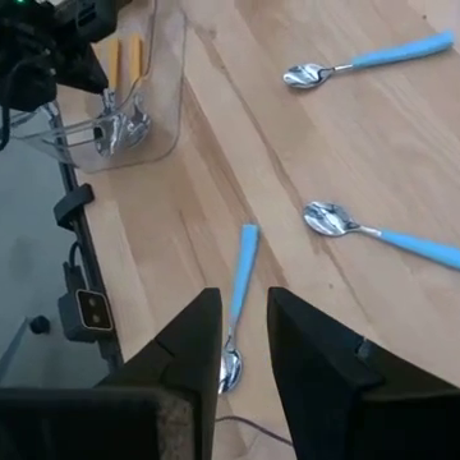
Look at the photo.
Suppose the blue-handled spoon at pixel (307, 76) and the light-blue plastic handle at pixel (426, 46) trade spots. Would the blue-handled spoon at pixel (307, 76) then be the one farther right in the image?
yes

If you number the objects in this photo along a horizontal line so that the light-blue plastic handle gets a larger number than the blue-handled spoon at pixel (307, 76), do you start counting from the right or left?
left

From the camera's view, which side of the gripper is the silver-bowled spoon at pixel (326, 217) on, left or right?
right

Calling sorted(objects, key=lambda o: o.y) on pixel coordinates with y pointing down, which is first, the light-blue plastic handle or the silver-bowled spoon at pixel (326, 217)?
the light-blue plastic handle

